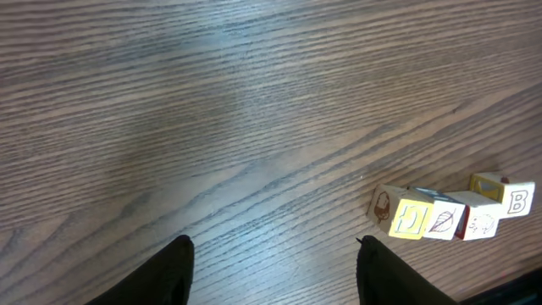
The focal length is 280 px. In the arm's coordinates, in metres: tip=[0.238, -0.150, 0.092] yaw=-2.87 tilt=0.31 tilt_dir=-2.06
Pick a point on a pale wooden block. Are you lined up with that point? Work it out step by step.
Pale wooden block: at (478, 223)
Going straight down, the gripper lands at: (239, 167)
Gap right in the image ≈ 0.184 m
Gap up in the image ≈ -0.047 m
Image right, in the arm's axes = (cos(yaw), sin(yaw)) = (cos(-2.87), sin(-2.87)) = (-0.963, -0.268)
Image up, in the arm's axes = (-sin(yaw), cos(yaw)) = (0.268, -0.963)
Move = gap right * image right + gap up * image up = 0.184 * (-0.963, -0.268) + (-0.047) * (0.268, -0.963) = (-0.190, -0.004) m
New position = tip + move = (0.238, -0.150) + (-0.190, -0.004) = (0.048, -0.154) m
Length of the move = sqrt((-0.190)^2 + (-0.004)^2) = 0.190 m
Lined up (within 0.02 m)? 0.190 >= 0.02, so no
